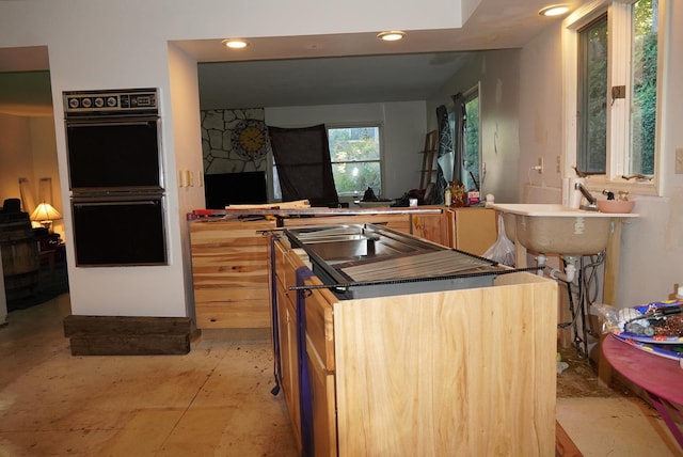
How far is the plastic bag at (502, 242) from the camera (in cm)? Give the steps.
Edges: (502, 215), (485, 258)
True size ≈ 30.6 cm
Size in the image = √((502 − 485)² + (258 − 215)²) = 46 px
Focal length ≈ 510 px
Depth = focal length × true size / size in the image = 510 × 30.6 / 46 = 339.3 cm
